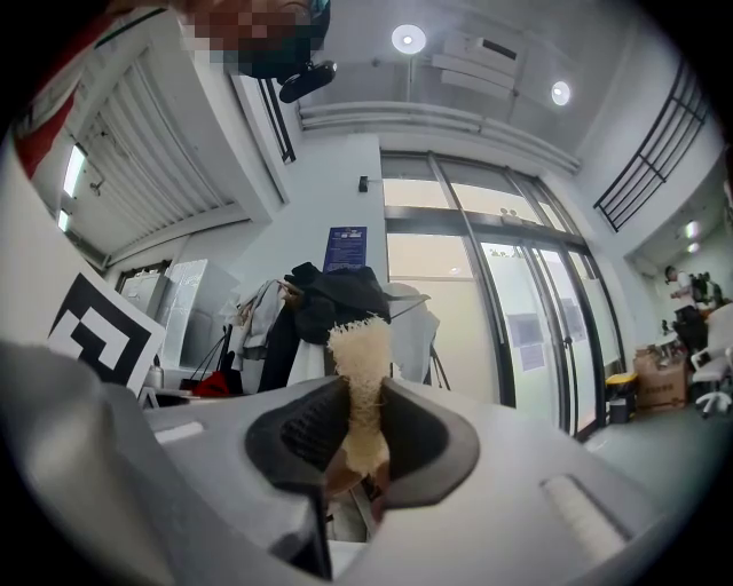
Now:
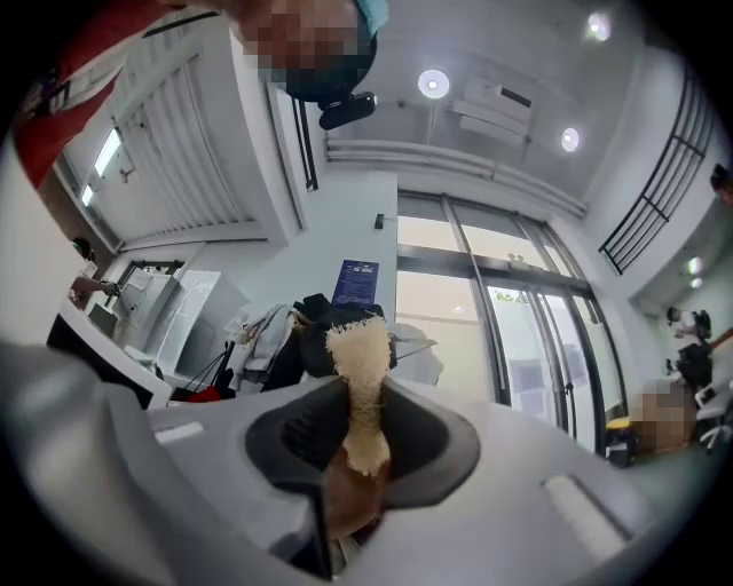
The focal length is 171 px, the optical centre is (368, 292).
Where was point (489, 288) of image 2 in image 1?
[483, 245]
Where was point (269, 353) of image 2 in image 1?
[265, 327]
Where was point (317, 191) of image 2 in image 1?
[295, 162]
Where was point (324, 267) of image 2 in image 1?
[311, 235]
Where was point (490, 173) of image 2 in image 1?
[477, 128]
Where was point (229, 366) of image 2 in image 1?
[230, 349]
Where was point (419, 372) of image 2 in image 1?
[415, 330]
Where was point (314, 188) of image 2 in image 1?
[291, 159]
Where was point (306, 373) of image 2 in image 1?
[302, 341]
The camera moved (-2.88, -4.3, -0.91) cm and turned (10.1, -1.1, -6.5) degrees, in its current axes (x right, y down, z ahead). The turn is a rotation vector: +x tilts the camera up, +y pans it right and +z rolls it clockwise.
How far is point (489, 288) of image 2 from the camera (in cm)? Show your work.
Match in image 1: (483, 245)
Lens distortion: too large to triangulate
Depth by eye ≈ 176.8 cm
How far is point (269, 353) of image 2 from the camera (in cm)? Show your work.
Match in image 1: (265, 327)
Lens distortion: too large to triangulate
Depth by eye ≈ 65.0 cm
